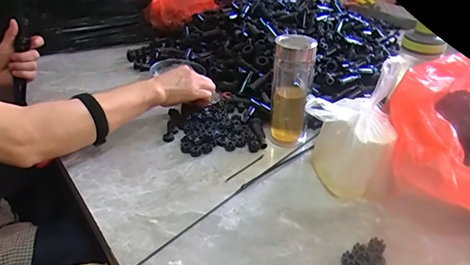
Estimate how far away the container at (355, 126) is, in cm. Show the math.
Endpoints: (391, 56), (371, 198)
Physical size ~ 20.0 cm
Size in the image = sqrt((391 - 371)**2 + (198 - 56)**2) = 143 px
Focal length ~ 370 px
Distance from the camera = focal length * physical size / size in the image = 370 * 20.0 / 143 = 51.7 cm
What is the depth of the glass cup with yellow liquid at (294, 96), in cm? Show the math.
Endpoints: (295, 34), (288, 146)
Physical size ~ 18.4 cm
Size in the image = sqrt((295 - 288)**2 + (146 - 34)**2) = 112 px
Distance from the camera = focal length * physical size / size in the image = 370 * 18.4 / 112 = 60.8 cm
